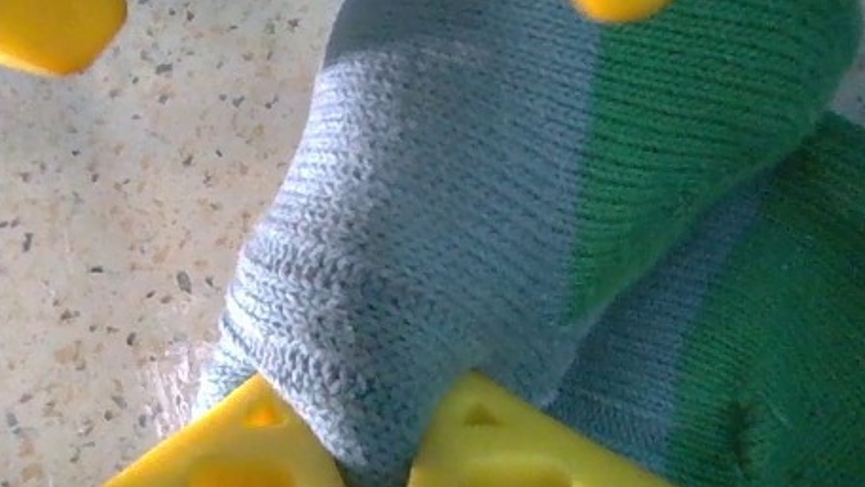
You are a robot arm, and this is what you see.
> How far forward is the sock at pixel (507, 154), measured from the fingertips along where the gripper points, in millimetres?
5
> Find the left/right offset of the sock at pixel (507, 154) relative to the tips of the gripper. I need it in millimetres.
right 13
